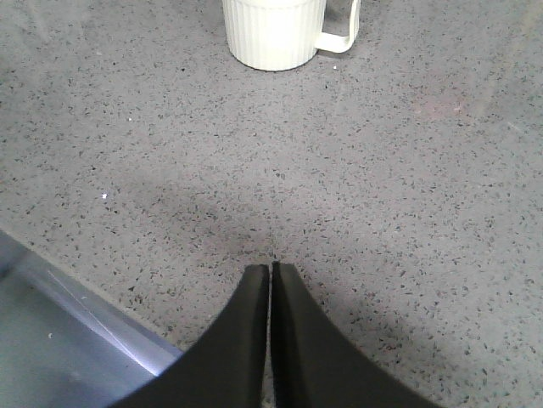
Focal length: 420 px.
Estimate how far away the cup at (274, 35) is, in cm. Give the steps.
Actual size ≈ 9.8 cm
Edges: (226, 35), (355, 35)
Apparent size = 355 − 226 = 129 px
Distance from the camera = focal length × actual size / apparent size = 420 × 9.8 / 129 = 31.9 cm
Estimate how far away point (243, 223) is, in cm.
24.5
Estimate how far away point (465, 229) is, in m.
0.243
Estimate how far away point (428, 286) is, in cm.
22.2
